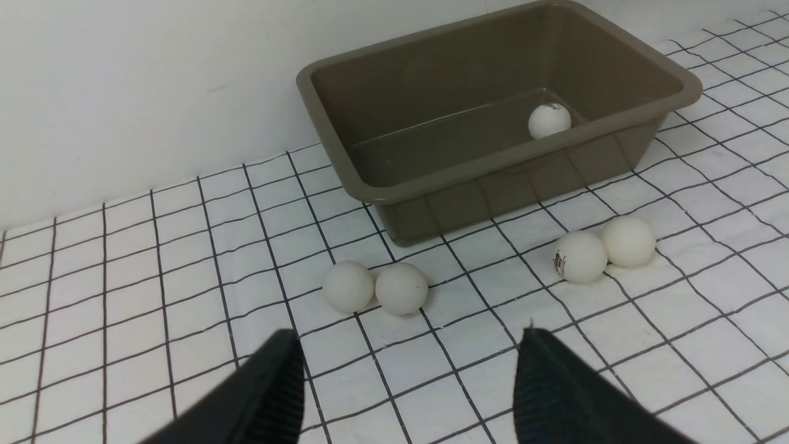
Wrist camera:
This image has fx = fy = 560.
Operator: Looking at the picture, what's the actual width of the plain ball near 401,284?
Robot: That'd be about 40mm.
